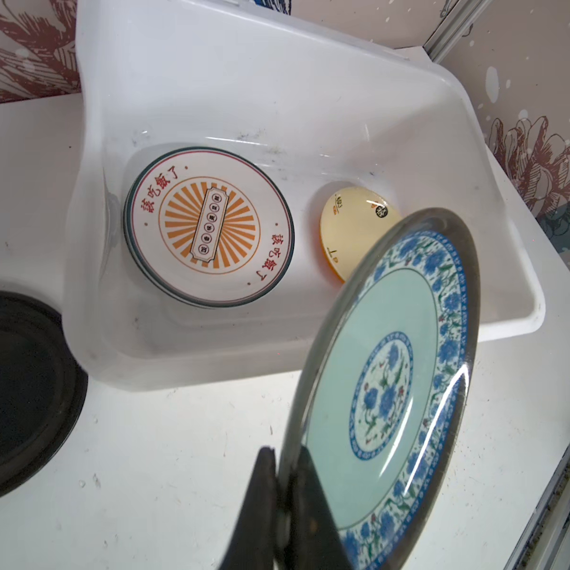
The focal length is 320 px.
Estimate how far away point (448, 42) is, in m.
0.708
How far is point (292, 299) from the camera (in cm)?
38.8
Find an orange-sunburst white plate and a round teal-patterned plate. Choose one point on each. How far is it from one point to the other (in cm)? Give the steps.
Orange-sunburst white plate: at (205, 220), depth ≈ 35.9 cm
Round teal-patterned plate: at (380, 398), depth ≈ 13.9 cm
Difference across the image ≈ 16.8 cm
Depth difference = 35.9 - 13.9 = 22.0 cm
Distance = √(difference across the image² + depth difference²) = √(16.8² + 22.0²) = 27.7 cm
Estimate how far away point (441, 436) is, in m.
0.177
